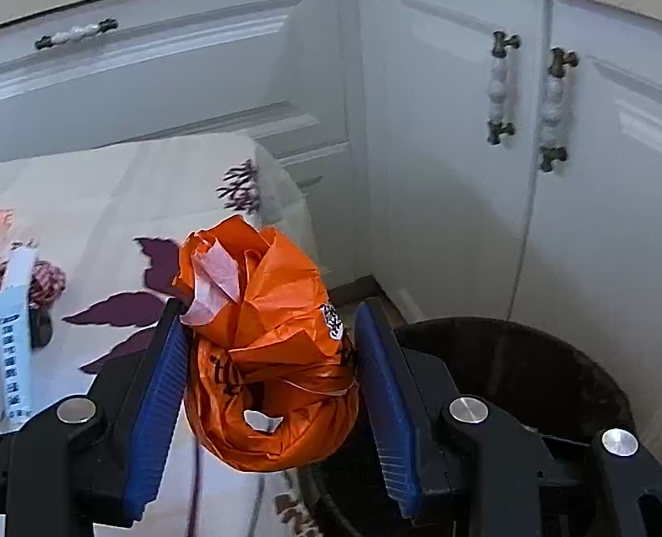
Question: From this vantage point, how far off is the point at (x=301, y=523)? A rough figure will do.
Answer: 30 cm.

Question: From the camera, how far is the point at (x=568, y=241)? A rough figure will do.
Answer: 49 cm.

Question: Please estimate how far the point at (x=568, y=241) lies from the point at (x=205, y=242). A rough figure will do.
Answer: 46 cm.

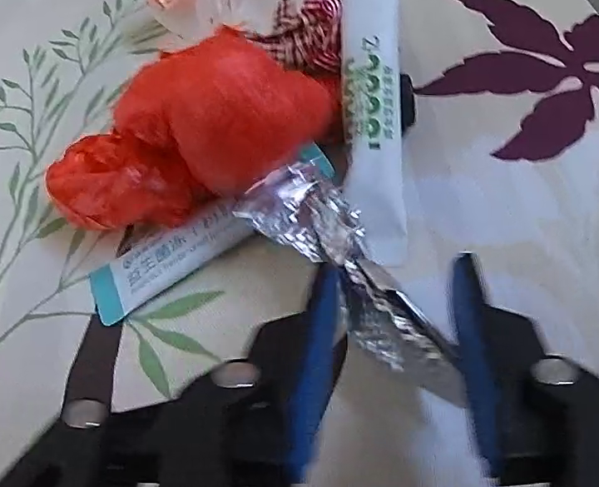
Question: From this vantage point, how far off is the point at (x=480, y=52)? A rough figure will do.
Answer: 20 cm.

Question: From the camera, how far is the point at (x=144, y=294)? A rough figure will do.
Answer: 16 cm.

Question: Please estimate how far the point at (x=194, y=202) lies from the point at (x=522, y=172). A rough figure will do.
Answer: 11 cm.

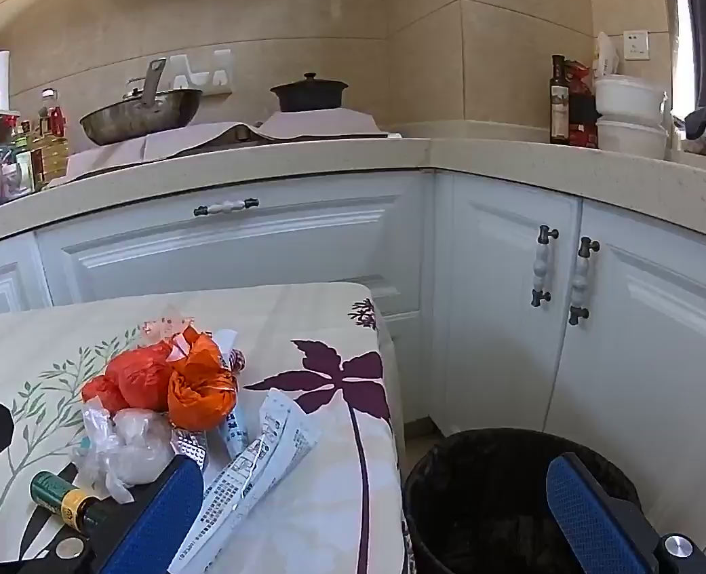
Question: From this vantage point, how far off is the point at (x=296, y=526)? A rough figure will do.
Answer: 19 cm.

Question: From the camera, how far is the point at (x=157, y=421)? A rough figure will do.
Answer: 23 cm.

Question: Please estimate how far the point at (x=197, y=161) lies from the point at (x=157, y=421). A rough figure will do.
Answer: 58 cm.

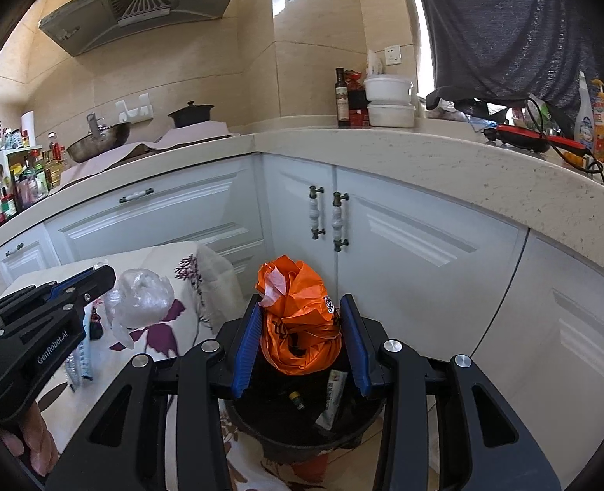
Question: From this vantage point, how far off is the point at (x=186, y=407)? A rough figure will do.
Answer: 5 cm.

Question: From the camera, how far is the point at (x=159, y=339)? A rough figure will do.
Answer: 22 cm.

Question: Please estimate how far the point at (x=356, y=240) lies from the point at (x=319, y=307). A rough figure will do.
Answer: 35 cm.

